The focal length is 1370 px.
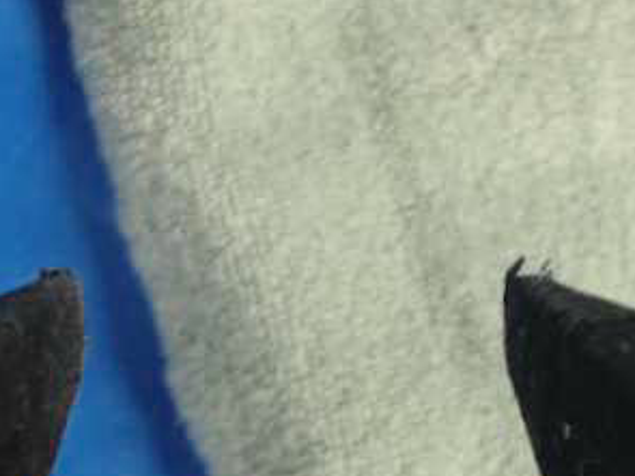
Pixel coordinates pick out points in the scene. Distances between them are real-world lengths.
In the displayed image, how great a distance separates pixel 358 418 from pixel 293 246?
0.113ft

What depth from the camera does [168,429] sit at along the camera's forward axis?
0.28 metres

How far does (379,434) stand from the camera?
25.7cm

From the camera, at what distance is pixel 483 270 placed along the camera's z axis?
0.908 ft

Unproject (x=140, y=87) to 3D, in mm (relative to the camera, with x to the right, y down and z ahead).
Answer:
(-33, -28, 256)

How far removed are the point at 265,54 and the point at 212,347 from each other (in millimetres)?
57

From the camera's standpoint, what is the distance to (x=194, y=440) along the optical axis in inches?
10.60

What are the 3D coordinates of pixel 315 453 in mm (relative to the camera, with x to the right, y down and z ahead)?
(0, 40, 255)

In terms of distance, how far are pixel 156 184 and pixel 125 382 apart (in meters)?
0.05

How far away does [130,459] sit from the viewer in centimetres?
28.2

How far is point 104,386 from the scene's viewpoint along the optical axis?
28.1 centimetres

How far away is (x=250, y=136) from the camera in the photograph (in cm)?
26.0

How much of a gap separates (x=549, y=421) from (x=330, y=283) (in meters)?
0.11

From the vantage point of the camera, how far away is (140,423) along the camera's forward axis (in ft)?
0.93

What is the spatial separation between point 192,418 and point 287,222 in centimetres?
4.3

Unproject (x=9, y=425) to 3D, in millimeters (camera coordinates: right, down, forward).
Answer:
(-30, 18, 132)

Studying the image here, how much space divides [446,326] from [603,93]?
6.5 centimetres

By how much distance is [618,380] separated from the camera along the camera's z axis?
0.419ft
